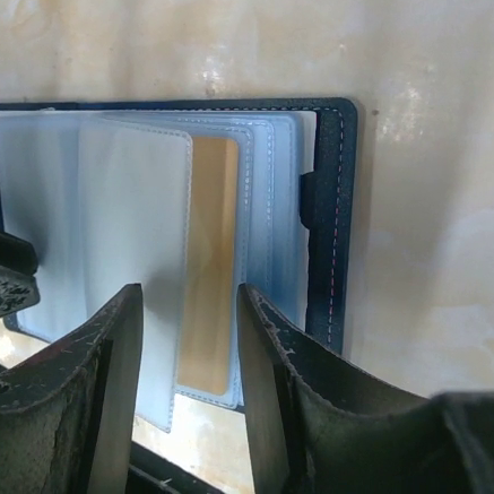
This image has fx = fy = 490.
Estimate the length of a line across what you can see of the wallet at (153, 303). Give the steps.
True size ≈ 12.3 cm
Edges: (150, 102), (155, 425)
Apparent size = √((155 − 150)² + (425 − 102)²) = 323 px
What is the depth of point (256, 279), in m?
0.152
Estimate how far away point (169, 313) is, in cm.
17.1
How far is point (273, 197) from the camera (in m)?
0.143
